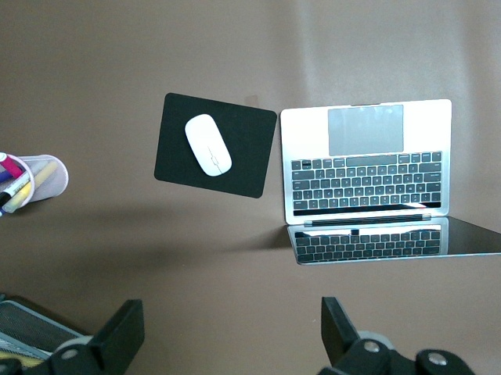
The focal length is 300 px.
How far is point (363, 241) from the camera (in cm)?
43.4
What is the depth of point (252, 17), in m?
0.524
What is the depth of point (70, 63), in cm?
54.4
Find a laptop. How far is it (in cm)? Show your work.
Location: (368, 166)
Opposite edges: (284, 187), (450, 177)
Span in the image = √((450 - 284)² + (187 - 177)²) = 166 px
Real span ≈ 30.1 cm
Distance = focal length · real span / span in the image = 300 · 30.1 / 166 = 54.4 cm
